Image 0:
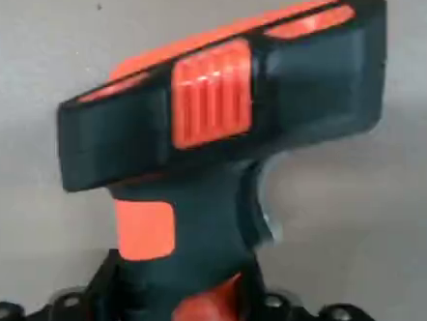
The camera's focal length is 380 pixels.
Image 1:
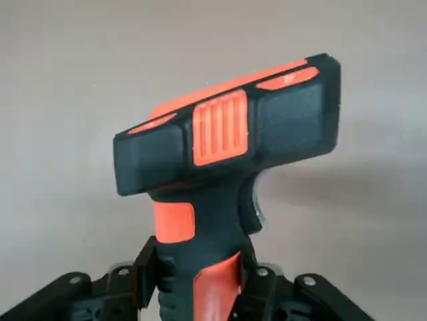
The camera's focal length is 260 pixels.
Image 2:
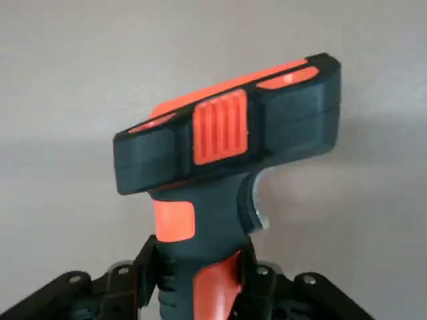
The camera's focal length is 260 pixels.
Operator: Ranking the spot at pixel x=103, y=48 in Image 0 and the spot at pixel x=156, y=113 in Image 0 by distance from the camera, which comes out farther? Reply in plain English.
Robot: Between the spot at pixel x=103, y=48 in Image 0 and the spot at pixel x=156, y=113 in Image 0, the object deeper in the scene is the spot at pixel x=103, y=48 in Image 0.
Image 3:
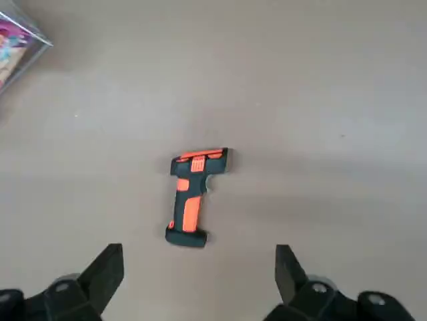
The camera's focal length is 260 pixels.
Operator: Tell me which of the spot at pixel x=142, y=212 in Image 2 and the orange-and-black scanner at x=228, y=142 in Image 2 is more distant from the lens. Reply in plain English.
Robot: Between the spot at pixel x=142, y=212 in Image 2 and the orange-and-black scanner at x=228, y=142 in Image 2, the greater distance from the camera belongs to the spot at pixel x=142, y=212 in Image 2.
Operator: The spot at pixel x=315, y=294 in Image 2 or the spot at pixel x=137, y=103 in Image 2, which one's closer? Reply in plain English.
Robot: Of the spot at pixel x=137, y=103 in Image 2 and the spot at pixel x=315, y=294 in Image 2, nearest the camera position is the spot at pixel x=315, y=294 in Image 2.
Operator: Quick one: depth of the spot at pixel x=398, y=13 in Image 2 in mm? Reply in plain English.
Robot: The depth of the spot at pixel x=398, y=13 in Image 2 is 155 mm.
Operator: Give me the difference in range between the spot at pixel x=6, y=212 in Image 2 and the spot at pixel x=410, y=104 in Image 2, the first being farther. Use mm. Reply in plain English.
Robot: The depth gap between the spot at pixel x=410, y=104 in Image 2 and the farther spot at pixel x=6, y=212 in Image 2 is 40 mm.
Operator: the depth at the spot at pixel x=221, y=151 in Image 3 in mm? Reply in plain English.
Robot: The spot at pixel x=221, y=151 in Image 3 sits 433 mm from the camera.
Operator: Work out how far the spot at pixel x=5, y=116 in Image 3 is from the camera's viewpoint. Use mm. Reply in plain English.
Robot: From where the picture was taken, the spot at pixel x=5, y=116 in Image 3 is about 494 mm away.
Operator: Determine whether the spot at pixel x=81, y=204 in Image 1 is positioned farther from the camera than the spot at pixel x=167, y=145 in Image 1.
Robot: Yes.
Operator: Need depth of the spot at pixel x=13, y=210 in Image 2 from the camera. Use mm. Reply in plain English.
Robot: The image puts the spot at pixel x=13, y=210 in Image 2 at a depth of 200 mm.
